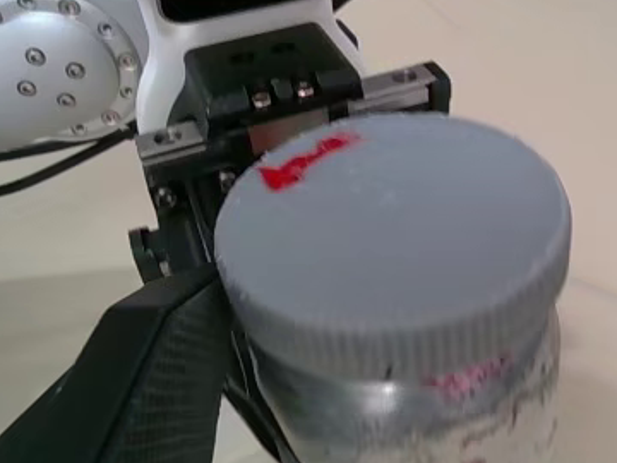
Prompt: Is the lid small enough across to fit a 80mm opening? Answer yes or no.
Response: Yes.

